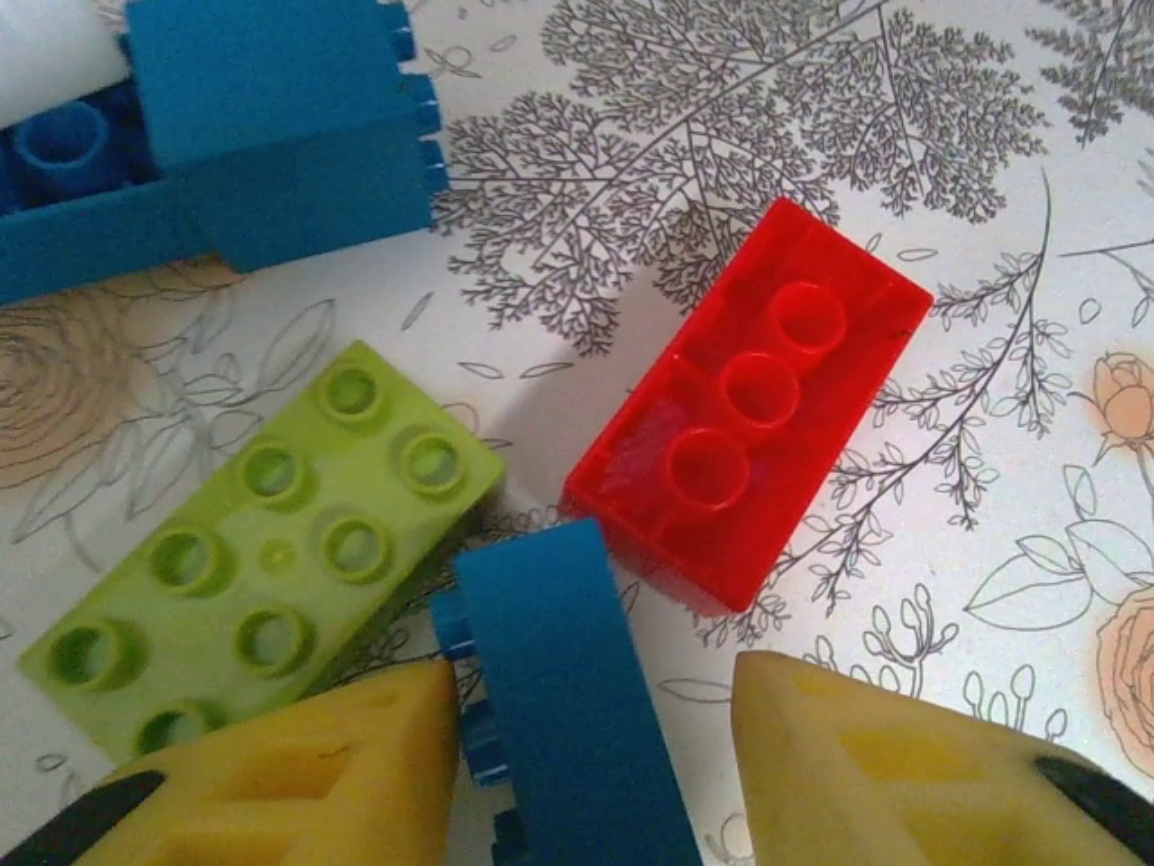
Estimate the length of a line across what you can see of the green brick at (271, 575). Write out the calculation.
True span ~ 3.1 cm
Endpoints: (194, 494), (346, 655)
Apparent span = sqrt((346 - 194)**2 + (655 - 494)**2) = 221 px
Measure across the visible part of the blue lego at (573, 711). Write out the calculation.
True span ~ 2.3 cm
Endpoints: (463, 745), (646, 690)
Apparent span = sqrt((646 - 463)**2 + (745 - 690)**2) = 191 px
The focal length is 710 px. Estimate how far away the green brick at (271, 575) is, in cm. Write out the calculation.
Depth = focal length * true span / apparent span = 710 * 3.1 / 221 = 10.0 cm
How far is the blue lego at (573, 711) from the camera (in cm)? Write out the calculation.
Depth = focal length * true span / apparent span = 710 * 2.3 / 191 = 8.5 cm
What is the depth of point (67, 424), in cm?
11.9
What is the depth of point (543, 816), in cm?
8.1
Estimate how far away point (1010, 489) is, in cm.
13.4
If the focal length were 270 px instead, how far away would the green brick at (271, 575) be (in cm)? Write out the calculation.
Depth = focal length * true span / apparent span = 270 * 3.1 / 221 = 3.8 cm
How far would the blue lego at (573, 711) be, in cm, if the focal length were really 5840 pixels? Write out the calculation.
Depth = focal length * true span / apparent span = 5840 * 2.3 / 191 = 70.3 cm
